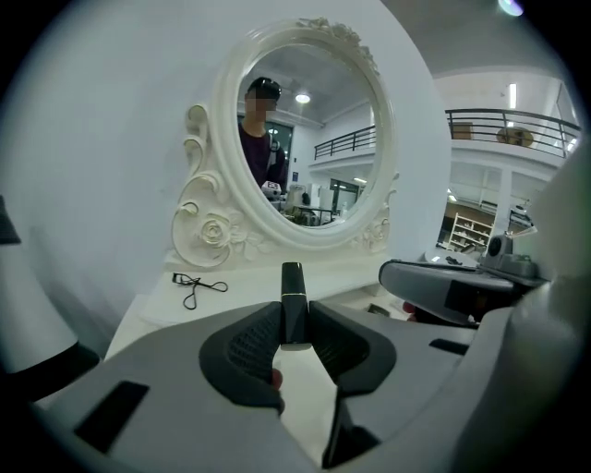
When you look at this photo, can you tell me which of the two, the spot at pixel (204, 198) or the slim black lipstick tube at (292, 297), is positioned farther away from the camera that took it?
The spot at pixel (204, 198)

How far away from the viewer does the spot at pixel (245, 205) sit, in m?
Around 0.256 metres

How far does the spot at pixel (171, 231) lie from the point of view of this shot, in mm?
Around 217 millimetres

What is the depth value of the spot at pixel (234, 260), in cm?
Around 29.3 centimetres

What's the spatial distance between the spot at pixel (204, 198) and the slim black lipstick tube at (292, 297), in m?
Around 0.239 metres

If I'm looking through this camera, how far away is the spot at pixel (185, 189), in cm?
Around 21.0 centimetres

